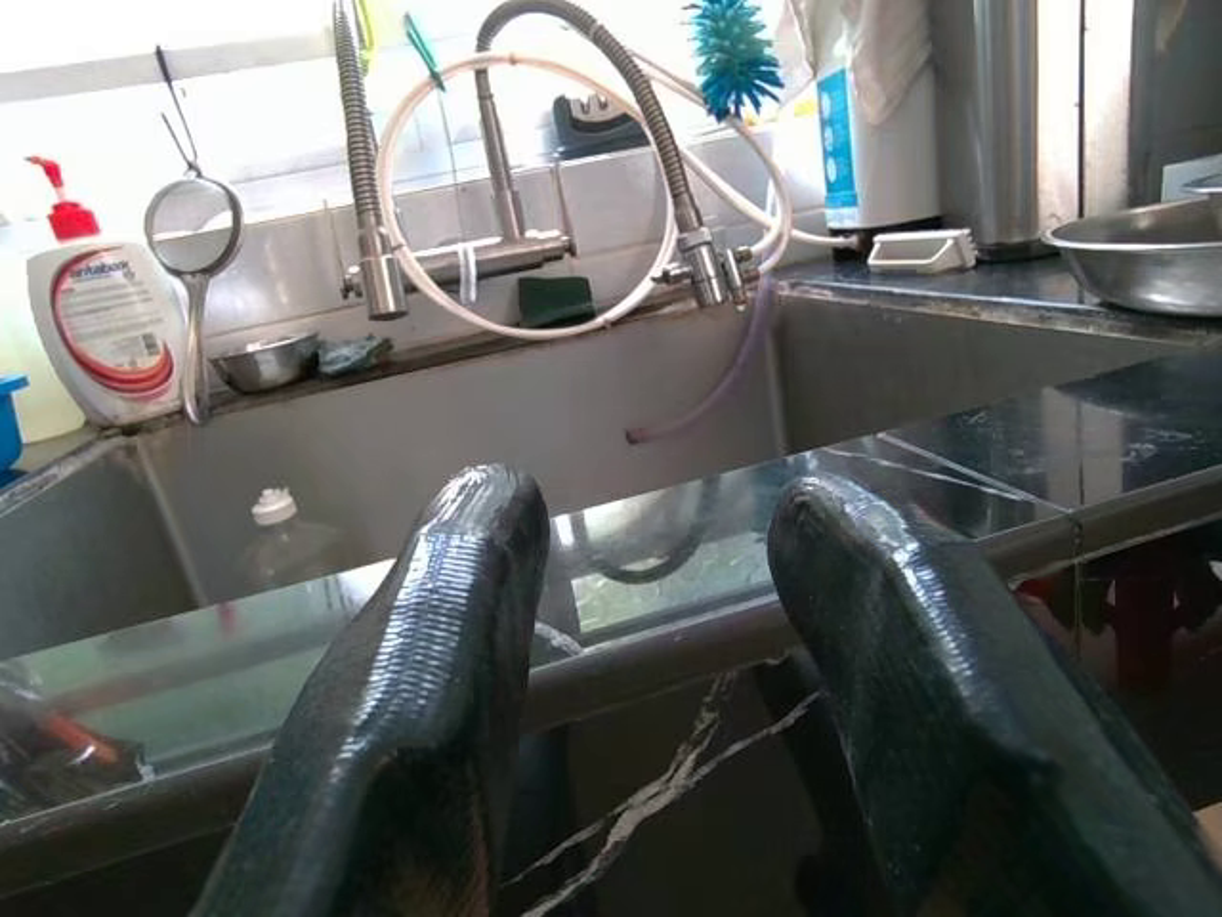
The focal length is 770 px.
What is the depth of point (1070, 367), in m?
0.35
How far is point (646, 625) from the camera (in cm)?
16.2
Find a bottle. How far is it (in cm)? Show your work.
Location: (104, 300)
Opposite edges: (47, 161), (149, 417)
Apparent size = √((149 − 47)² + (417 − 161)²) = 276 px
True size ≈ 18.5 cm
Distance from the camera = focal length × true size / apparent size = 770 × 18.5 / 276 = 51.6 cm
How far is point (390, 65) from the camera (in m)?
0.60
